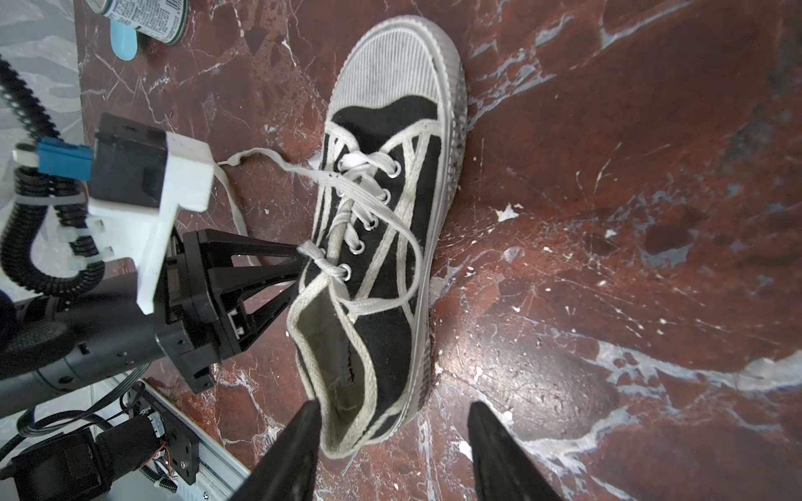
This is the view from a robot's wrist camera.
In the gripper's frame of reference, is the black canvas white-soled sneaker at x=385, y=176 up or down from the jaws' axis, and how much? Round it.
Move the gripper 2 inches up.

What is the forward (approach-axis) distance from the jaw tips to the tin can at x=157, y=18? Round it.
Roughly 12 inches ahead of the tips.

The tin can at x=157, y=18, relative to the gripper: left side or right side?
left

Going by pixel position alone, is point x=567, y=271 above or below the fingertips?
Point x=567, y=271 appears above the fingertips in the 2D image.

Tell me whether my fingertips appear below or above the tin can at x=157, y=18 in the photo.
In the photo, the fingertips are below the tin can at x=157, y=18.

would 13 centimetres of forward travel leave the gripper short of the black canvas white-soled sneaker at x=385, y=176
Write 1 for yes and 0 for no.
0

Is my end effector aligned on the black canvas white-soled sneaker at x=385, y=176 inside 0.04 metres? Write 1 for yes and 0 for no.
0

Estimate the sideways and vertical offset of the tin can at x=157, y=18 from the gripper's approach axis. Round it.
Move 9 inches left and 6 inches up.

